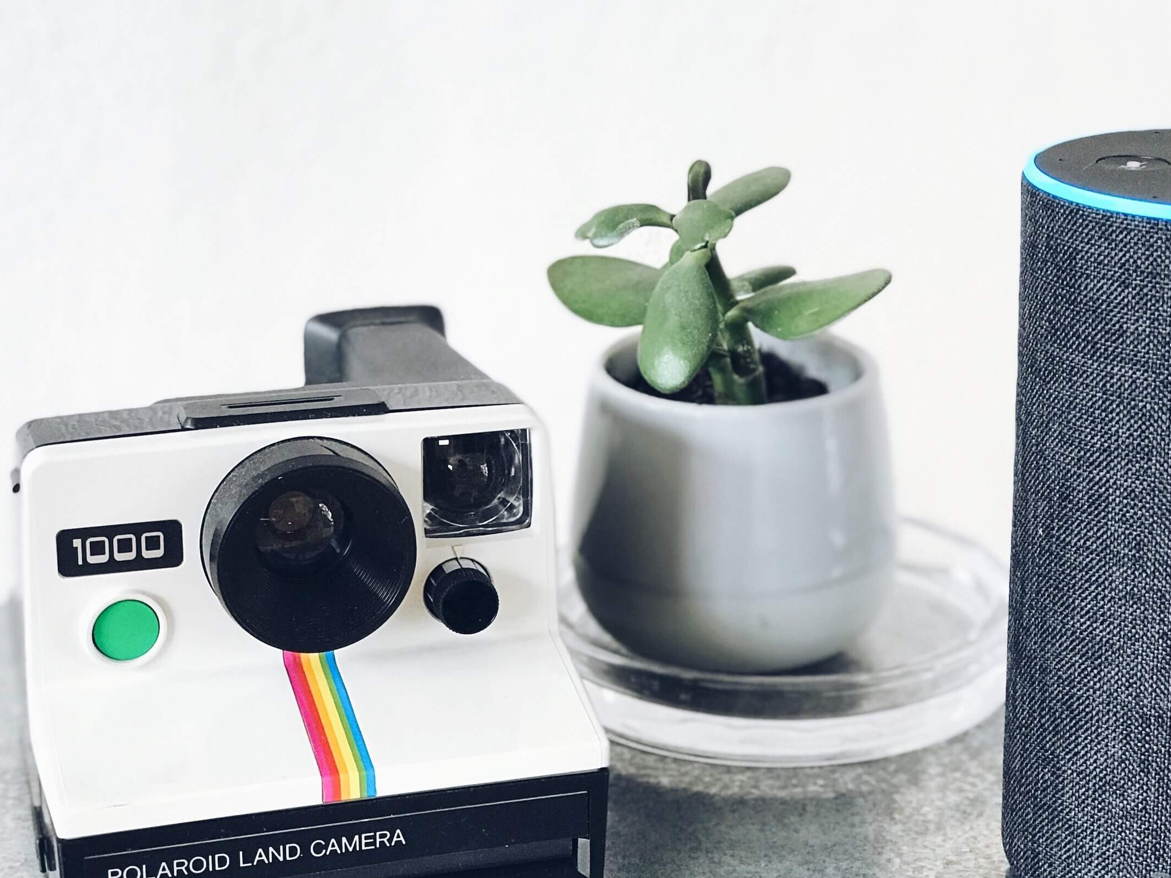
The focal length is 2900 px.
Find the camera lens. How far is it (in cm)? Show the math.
Pixel: (309, 545)
Endpoints: (240, 462), (379, 626)
Span in the image = √((379 − 240)² + (626 − 462)²) = 215 px
Real span ≈ 4.2 cm
Distance from the camera = focal length × real span ÷ span in the image = 2900 × 4.2 ÷ 215 = 56.7 cm
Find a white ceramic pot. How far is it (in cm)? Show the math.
Pixel: (736, 517)
Endpoints: (574, 556), (891, 474)
Span in the image = √((891 − 574)² + (556 − 474)²) = 327 px
Real span ≈ 7.2 cm
Distance from the camera = focal length × real span ÷ span in the image = 2900 × 7.2 ÷ 327 = 63.9 cm
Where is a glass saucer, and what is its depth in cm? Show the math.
Pixel: (830, 695)
Endpoints: (599, 715), (1002, 639)
Span in the image = √((1002 − 599)² + (715 − 639)²) = 410 px
Real span ≈ 9.2 cm
Distance from the camera = focal length × real span ÷ span in the image = 2900 × 9.2 ÷ 410 = 65.1 cm
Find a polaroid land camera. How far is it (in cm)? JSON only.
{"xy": [303, 661], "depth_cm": 57.9}
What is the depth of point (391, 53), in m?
0.769
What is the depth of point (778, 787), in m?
0.630
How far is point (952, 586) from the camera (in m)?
0.719
